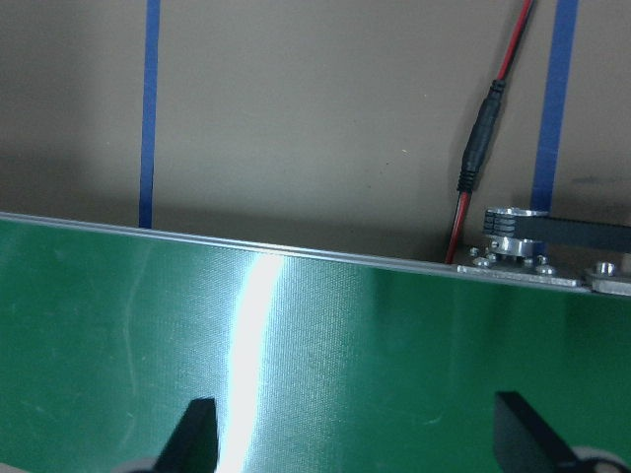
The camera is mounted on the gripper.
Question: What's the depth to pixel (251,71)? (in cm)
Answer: Pixel (251,71) sits about 27.6 centimeters away.

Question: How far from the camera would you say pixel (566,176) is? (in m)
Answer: The depth is 0.232 meters.

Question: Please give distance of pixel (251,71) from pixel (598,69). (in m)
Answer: approx 0.187 meters

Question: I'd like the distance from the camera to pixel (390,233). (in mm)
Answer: I'd estimate 260 millimeters.

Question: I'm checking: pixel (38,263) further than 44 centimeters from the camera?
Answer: no

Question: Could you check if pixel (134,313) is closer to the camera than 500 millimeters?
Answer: yes

